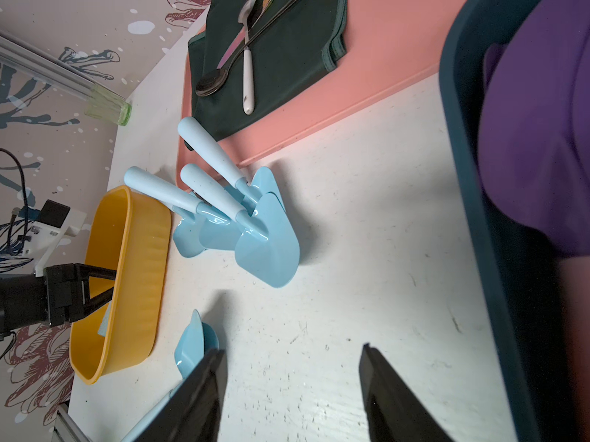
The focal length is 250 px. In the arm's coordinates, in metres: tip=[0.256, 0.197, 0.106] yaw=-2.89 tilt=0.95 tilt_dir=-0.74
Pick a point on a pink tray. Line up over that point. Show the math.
Pink tray: pixel (396, 31)
Going straight down, the gripper lands at: (380, 332)
Offset right in the image ≈ 0.037 m
Offset up in the image ≈ 0.212 m
Image right, in the arm's axes = (cos(yaw), sin(yaw)) = (cos(-2.89), sin(-2.89)) = (-0.969, -0.249)
Image up, in the arm's axes = (-sin(yaw), cos(yaw)) = (0.249, -0.969)
Move = offset right × image right + offset up × image up = 0.037 × (-0.969, -0.249) + 0.212 × (0.249, -0.969) = (0.017, -0.215) m
Target = tip + move = (0.256, 0.197) + (0.017, -0.215) = (0.273, -0.018) m
Distance to move = √(0.017² + (-0.215)²) = 0.216 m
Lined up to begin with (within 0.02 m)? 0.216 ≥ 0.02, so no
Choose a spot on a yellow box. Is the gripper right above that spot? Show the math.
Yellow box: pixel (130, 231)
Going straight down, the gripper lands at: (380, 332)
Offset right in the image ≈ -0.293 m
Offset up in the image ≈ 0.096 m
Image right, in the arm's axes = (cos(yaw), sin(yaw)) = (cos(-2.89), sin(-2.89)) = (-0.969, -0.249)
Image up, in the arm's axes = (-sin(yaw), cos(yaw)) = (0.249, -0.969)
Move = offset right × image right + offset up × image up = -0.293 × (-0.969, -0.249) + 0.096 × (0.249, -0.969) = (0.308, -0.020) m
Target = tip + move = (0.256, 0.197) + (0.308, -0.020) = (0.564, 0.177) m
Distance to move = √(0.308² + (-0.020)²) = 0.309 m
Lined up (within 0.02 m)? 0.309 ≥ 0.02, so no
